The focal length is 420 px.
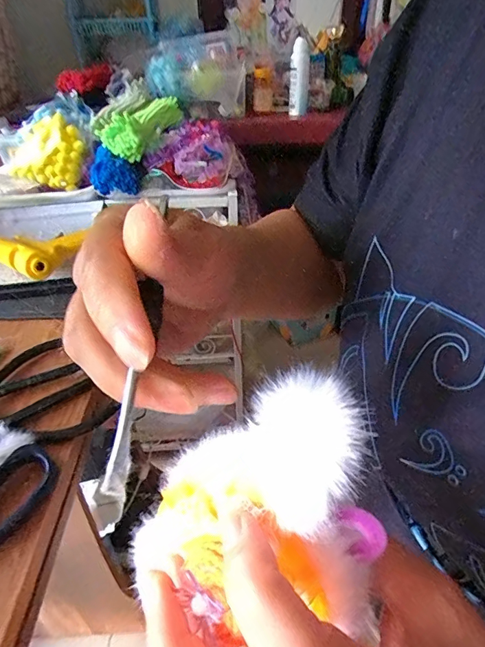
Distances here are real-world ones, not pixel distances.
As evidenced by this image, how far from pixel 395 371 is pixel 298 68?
94.5 cm

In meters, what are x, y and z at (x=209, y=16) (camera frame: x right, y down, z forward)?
(-0.095, -0.873, 1.190)

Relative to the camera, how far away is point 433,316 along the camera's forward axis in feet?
0.703

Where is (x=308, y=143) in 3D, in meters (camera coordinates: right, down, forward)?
(0.171, -0.466, 1.082)

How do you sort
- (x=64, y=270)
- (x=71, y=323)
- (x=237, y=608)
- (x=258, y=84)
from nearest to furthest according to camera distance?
1. (x=237, y=608)
2. (x=71, y=323)
3. (x=64, y=270)
4. (x=258, y=84)

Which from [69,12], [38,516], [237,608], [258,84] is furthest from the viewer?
[69,12]

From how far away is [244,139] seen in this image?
1.013 m

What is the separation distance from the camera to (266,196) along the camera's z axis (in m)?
1.077

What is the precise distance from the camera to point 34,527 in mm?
239

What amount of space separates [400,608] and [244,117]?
3.410 ft

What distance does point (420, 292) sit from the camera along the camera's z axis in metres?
0.220

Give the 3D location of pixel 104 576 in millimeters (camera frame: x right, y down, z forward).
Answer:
(-254, 466, 772)

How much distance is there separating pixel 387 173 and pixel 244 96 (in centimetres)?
87.6

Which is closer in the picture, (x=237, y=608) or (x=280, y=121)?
(x=237, y=608)

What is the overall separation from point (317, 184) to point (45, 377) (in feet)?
0.858

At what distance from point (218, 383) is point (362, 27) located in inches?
55.29

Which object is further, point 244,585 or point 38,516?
point 38,516

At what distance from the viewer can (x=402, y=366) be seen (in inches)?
9.12

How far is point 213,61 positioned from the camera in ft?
3.159

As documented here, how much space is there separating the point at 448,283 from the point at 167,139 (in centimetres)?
65.9

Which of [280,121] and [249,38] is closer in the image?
[280,121]

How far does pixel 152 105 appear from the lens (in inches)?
34.30

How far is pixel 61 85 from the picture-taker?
899 millimetres
